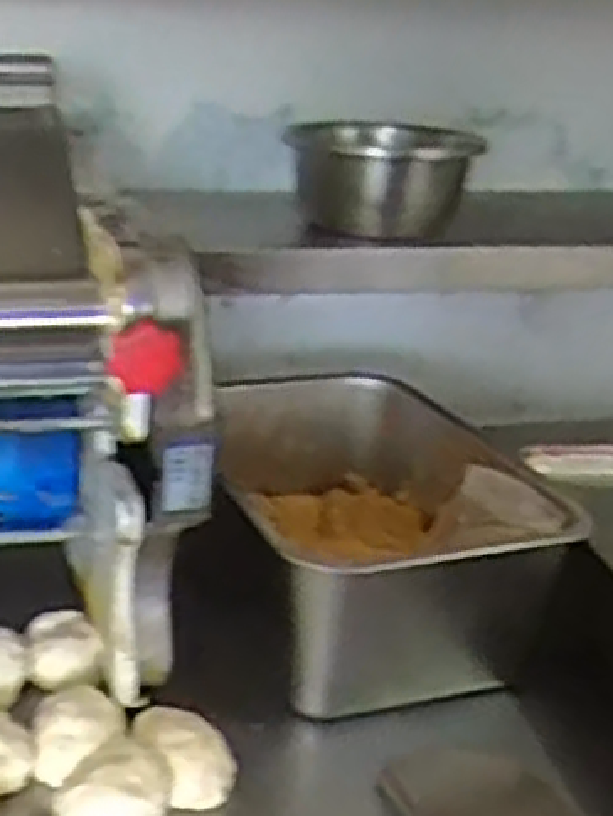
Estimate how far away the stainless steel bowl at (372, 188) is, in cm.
105.4
